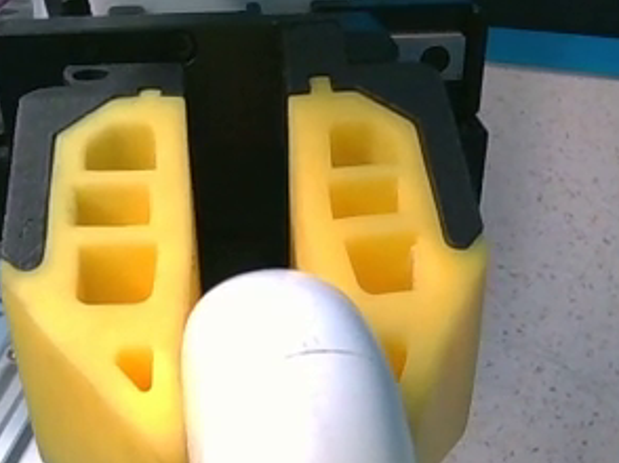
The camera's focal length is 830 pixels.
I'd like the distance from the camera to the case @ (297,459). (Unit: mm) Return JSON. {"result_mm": 71}
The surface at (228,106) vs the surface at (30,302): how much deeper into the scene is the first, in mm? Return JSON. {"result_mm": 50}
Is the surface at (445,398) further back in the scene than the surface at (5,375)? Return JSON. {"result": false}
